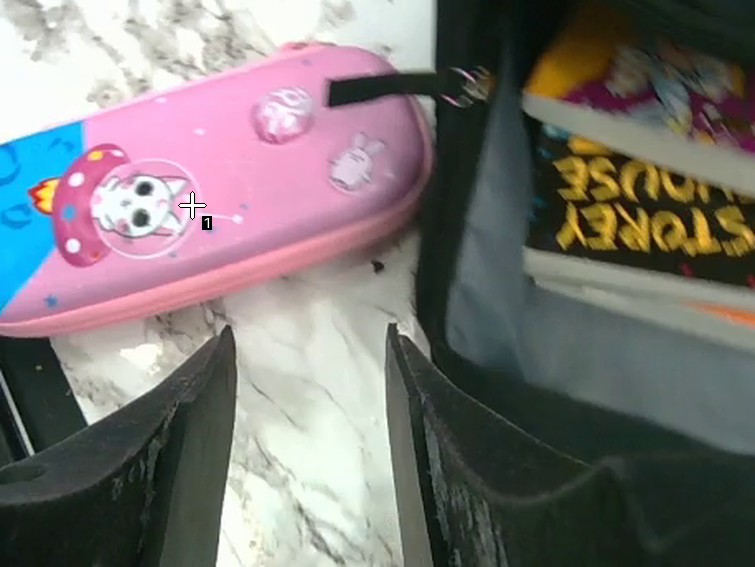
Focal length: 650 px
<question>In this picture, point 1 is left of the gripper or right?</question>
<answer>Left.</answer>
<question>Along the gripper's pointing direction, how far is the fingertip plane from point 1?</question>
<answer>0.119 m.</answer>
